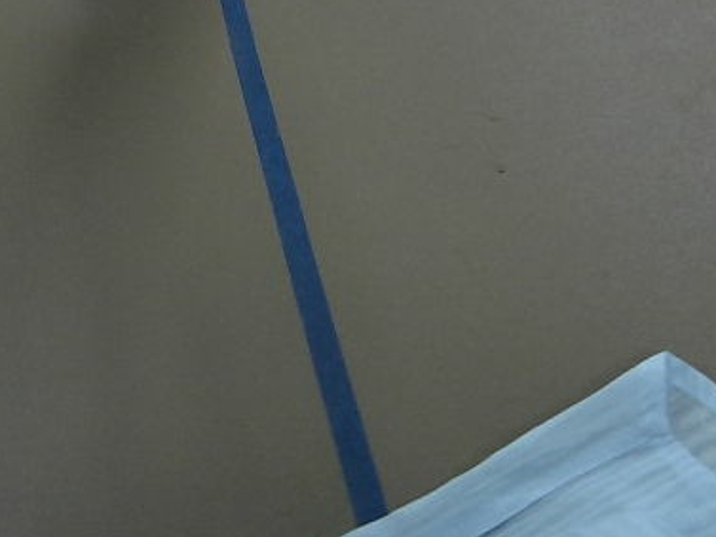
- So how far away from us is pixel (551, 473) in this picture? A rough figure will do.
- 0.25 m
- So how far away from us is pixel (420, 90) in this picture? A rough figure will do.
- 0.31 m
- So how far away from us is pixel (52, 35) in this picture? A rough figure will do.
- 0.39 m
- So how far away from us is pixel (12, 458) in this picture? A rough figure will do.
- 0.31 m
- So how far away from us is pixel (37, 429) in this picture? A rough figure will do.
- 0.31 m
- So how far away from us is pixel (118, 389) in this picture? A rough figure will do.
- 0.31 m
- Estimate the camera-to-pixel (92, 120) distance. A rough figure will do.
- 0.36 m
